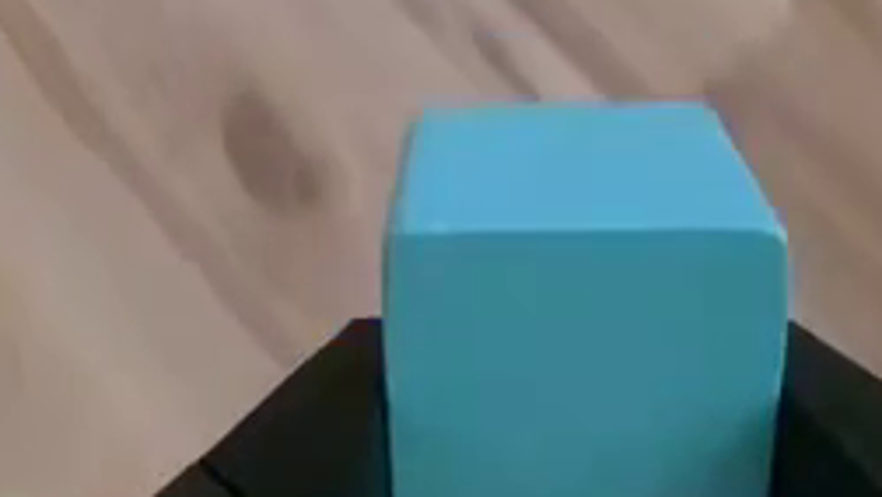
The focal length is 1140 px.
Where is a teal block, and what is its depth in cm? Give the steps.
Pixel: (582, 239)
Edge pixels: (386, 332), (785, 332)
Size in pixels = 785 - 386 = 399 px
Physical size: about 3.0 cm
Depth = focal length * physical size / size in pixels = 1140 * 3.0 / 399 = 8.6 cm
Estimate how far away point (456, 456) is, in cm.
8.8
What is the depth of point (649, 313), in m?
0.08
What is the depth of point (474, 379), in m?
0.09
